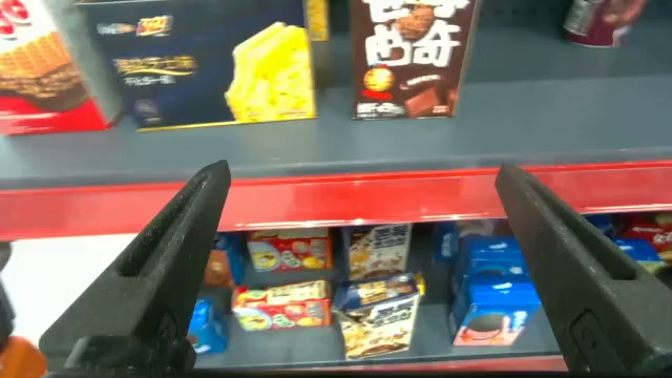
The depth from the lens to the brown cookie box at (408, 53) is 24cm.
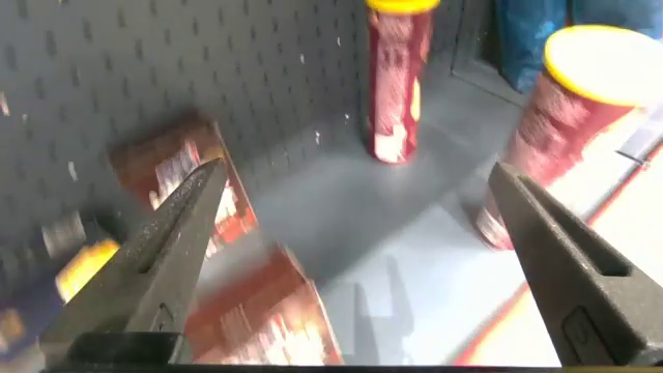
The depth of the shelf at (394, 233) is 38cm.
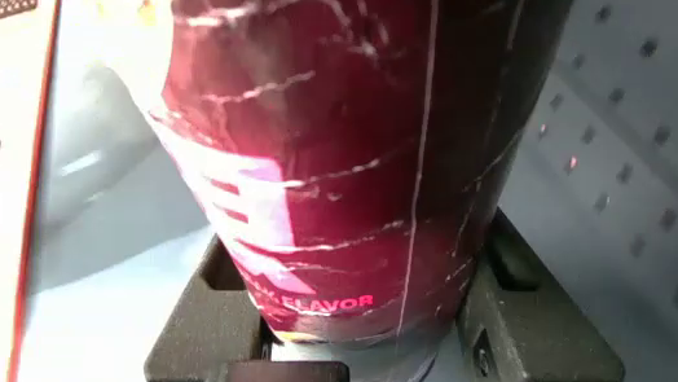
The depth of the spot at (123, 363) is 21cm.
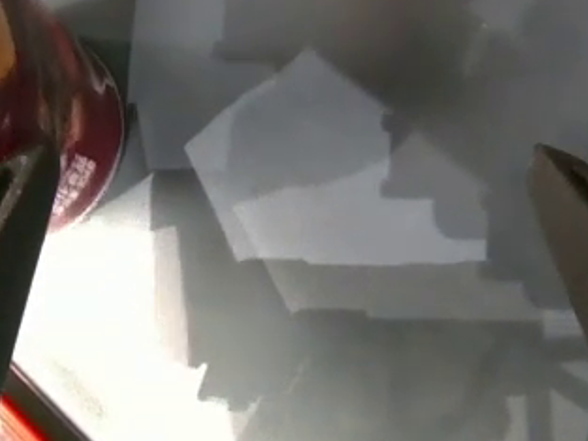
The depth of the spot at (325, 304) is 18cm.
